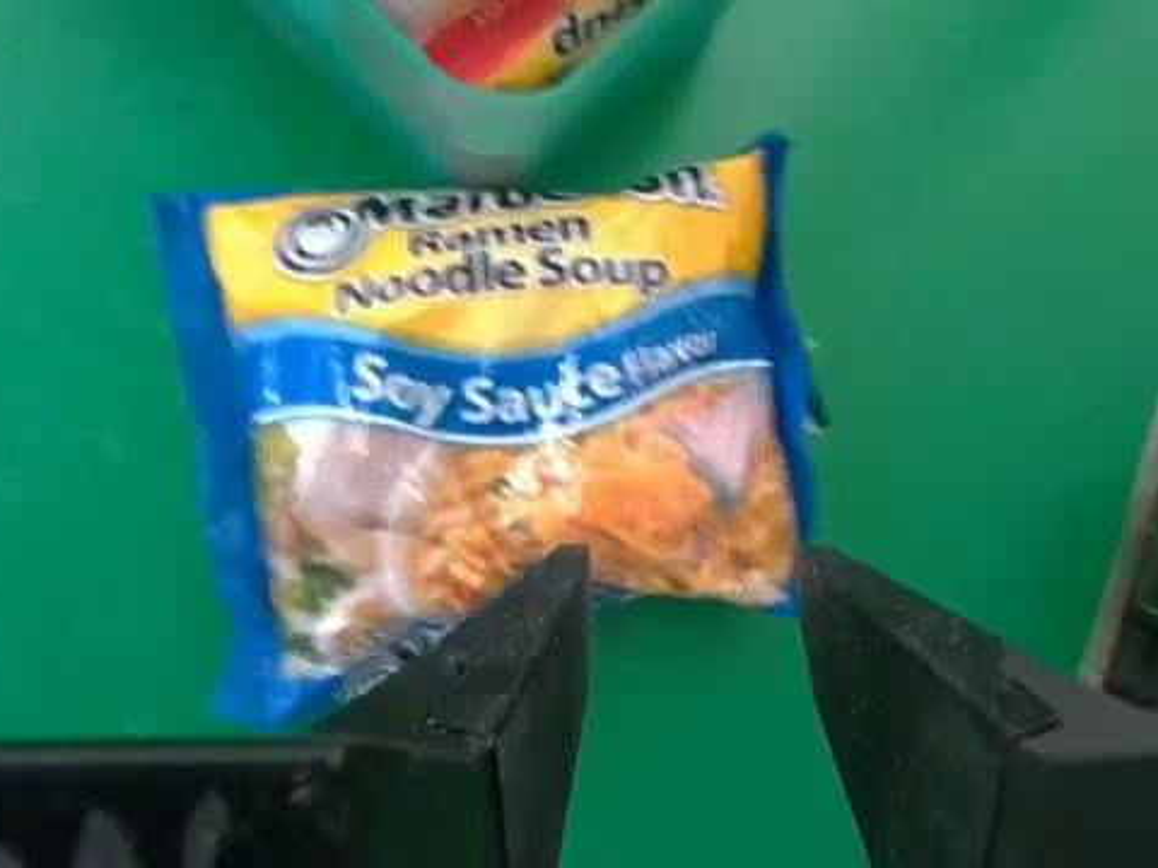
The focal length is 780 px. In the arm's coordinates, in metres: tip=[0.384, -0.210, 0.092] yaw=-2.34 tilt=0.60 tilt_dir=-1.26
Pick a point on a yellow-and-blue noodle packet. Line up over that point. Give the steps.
Yellow-and-blue noodle packet: pixel (505, 415)
Going straight down, the gripper lands at: (554, 578)
Offset right in the picture ~ -0.019 m
Offset up in the picture ~ 0.033 m
Picture right, in the arm's axes = (cos(yaw), sin(yaw)) = (cos(-2.34), sin(-2.34)) = (-0.696, -0.718)
Picture up, in the arm's axes = (-sin(yaw), cos(yaw)) = (0.718, -0.696)
Move = offset right * picture right + offset up * picture up = -0.019 * (-0.696, -0.718) + 0.033 * (0.718, -0.696) = (0.037, -0.009) m
New position = tip + move = (0.384, -0.210) + (0.037, -0.009) = (0.421, -0.219) m
Length of the move = sqrt(0.037**2 + (-0.009)**2) = 0.038 m
Lined up already (within 0.02 m)? 0.038 >= 0.02, so no
